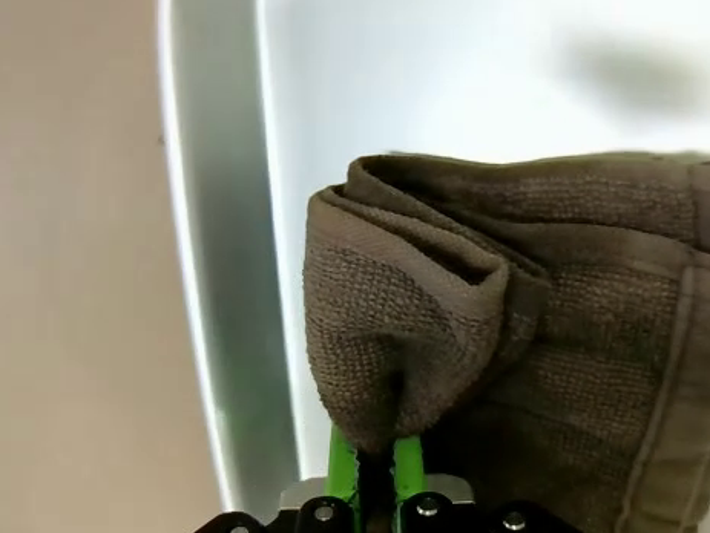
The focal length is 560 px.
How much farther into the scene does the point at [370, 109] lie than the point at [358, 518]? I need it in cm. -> The range offset of the point at [370, 109] beyond the point at [358, 518] is 3.8 centimetres.
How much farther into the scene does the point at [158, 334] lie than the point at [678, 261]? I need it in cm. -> The range offset of the point at [158, 334] beyond the point at [678, 261] is 9.1 centimetres.
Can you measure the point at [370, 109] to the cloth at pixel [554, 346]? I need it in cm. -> The segment joining the point at [370, 109] and the cloth at pixel [554, 346] has a length of 7.5 centimetres.
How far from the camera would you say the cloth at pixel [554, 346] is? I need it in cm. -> In camera coordinates, the cloth at pixel [554, 346] has a depth of 12.2 centimetres.
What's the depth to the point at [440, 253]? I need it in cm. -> The point at [440, 253] is at a depth of 11.8 centimetres.
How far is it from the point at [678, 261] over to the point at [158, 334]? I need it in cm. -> Measured point to point, the point at [678, 261] and the point at [158, 334] are 17.1 centimetres apart.
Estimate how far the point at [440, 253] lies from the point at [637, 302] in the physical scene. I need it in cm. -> The 3D distance between the point at [637, 302] and the point at [440, 253] comes to 4.4 centimetres.
